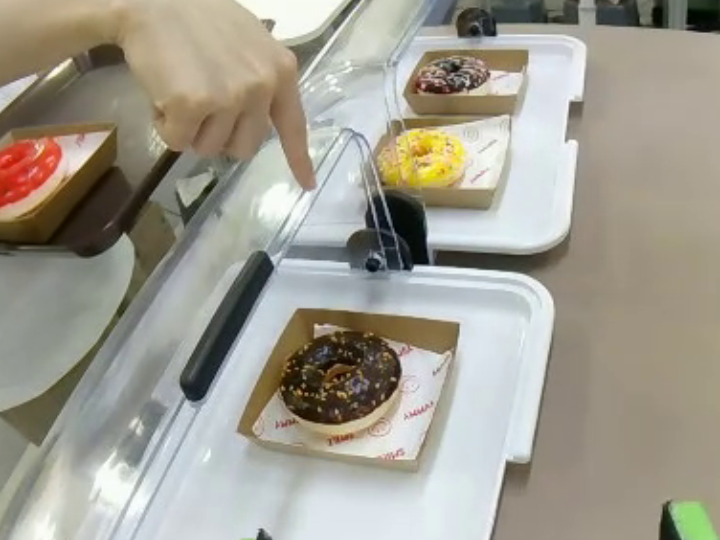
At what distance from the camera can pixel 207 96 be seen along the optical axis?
0.336 meters

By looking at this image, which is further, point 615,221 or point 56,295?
point 56,295

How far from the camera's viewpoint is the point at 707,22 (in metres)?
2.586

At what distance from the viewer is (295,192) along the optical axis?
0.433 metres

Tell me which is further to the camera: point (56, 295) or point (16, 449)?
point (16, 449)

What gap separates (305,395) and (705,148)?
0.525 m

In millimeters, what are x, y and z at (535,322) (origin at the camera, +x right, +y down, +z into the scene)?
(137, 40, 532)

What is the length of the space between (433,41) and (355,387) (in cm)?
60.4

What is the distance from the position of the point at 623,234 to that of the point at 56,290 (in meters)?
0.641

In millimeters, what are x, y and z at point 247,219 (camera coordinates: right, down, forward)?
(-70, -32, 427)

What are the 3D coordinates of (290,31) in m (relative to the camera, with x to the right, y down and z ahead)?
(-0.129, -0.432, 1.206)

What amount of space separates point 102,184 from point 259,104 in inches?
9.23

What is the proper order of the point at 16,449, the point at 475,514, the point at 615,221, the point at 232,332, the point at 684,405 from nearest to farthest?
the point at 232,332, the point at 475,514, the point at 684,405, the point at 615,221, the point at 16,449

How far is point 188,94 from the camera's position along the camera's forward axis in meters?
0.333

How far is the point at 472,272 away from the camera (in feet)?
1.913

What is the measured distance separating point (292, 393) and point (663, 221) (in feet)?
1.278

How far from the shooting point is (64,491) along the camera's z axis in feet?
1.020

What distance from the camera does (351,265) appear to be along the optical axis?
606 millimetres

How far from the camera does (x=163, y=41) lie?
1.100 ft

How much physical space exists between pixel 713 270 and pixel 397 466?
338 millimetres

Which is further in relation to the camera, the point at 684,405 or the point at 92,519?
the point at 684,405

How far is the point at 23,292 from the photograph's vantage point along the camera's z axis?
2.475 feet

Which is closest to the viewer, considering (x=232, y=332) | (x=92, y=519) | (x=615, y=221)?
(x=92, y=519)
